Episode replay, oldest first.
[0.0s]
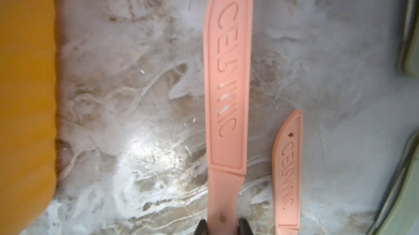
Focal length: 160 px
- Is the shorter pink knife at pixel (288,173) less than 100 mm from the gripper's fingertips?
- Yes.
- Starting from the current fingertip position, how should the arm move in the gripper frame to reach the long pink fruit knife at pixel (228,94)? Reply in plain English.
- Move the gripper 1 mm right, 72 mm up and 10 mm forward.
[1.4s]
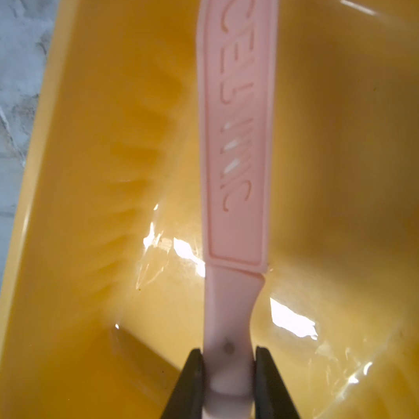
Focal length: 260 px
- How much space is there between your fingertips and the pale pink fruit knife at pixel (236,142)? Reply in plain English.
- The fingertips are 73 mm from the pale pink fruit knife at pixel (236,142).
